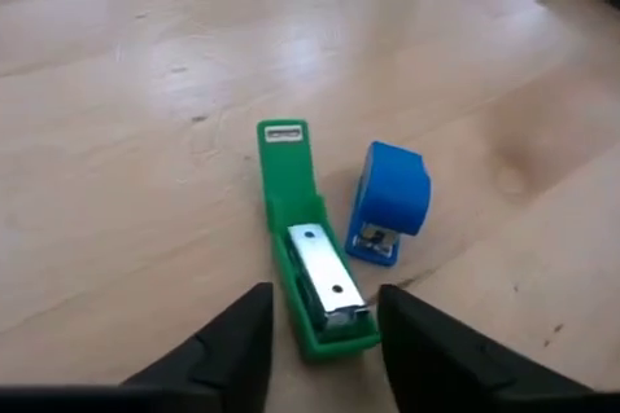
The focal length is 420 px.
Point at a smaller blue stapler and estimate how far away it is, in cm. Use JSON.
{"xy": [388, 206], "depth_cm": 11.3}
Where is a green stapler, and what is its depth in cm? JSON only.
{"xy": [313, 264], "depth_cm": 10.8}
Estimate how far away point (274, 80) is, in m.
0.171
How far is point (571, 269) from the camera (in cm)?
13.8
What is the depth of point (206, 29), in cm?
18.5
